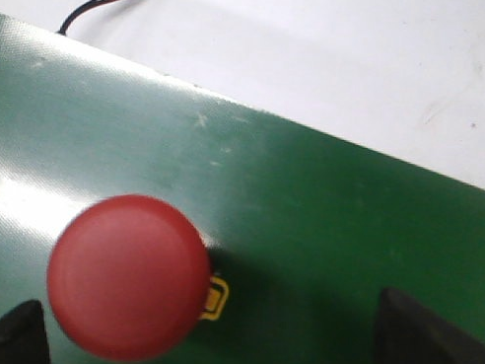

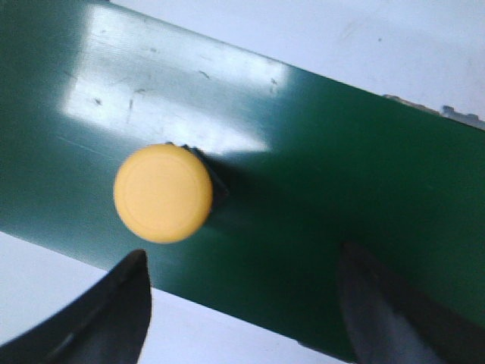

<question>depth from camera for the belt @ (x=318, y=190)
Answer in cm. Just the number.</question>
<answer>21.4</answer>
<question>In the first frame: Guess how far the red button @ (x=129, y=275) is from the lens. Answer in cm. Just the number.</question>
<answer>10.3</answer>
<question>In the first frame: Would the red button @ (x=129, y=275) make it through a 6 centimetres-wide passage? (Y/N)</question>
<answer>Y</answer>
